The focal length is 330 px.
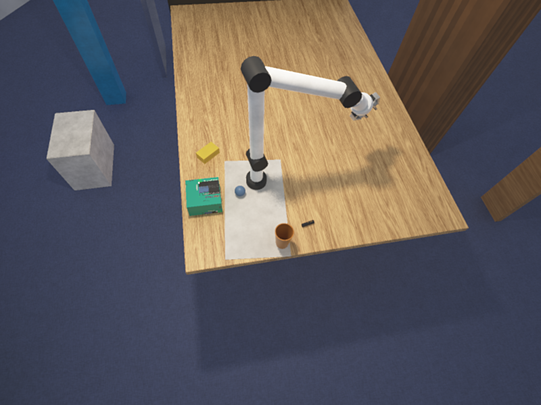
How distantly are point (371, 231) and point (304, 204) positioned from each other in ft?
0.890

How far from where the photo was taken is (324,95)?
0.937 m

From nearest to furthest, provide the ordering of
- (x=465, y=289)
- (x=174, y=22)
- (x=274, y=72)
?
(x=274, y=72) → (x=174, y=22) → (x=465, y=289)

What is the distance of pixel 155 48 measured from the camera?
256.5 centimetres

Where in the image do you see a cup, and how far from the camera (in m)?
(283, 234), 1.174 m

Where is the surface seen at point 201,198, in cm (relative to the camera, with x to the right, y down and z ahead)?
(-25.0, -1.4, 118.5)

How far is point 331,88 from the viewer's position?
0.924 meters

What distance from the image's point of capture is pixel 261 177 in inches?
49.71

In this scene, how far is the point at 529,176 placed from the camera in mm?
1953

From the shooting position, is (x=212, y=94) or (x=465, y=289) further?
(x=465, y=289)

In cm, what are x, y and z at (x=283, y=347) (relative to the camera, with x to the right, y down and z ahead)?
(6.9, 80.1, 178.7)

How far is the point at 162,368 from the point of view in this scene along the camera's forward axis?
67.28 inches

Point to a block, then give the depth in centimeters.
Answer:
[207,152], 133.5 centimeters

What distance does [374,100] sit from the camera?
110.0 centimetres

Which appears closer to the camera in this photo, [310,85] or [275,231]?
[310,85]

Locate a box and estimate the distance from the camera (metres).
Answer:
(203,196), 1.189 metres

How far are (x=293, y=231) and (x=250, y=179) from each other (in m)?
0.298

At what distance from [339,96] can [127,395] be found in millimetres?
1725

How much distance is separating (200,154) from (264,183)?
11.51 inches

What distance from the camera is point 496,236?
7.221ft
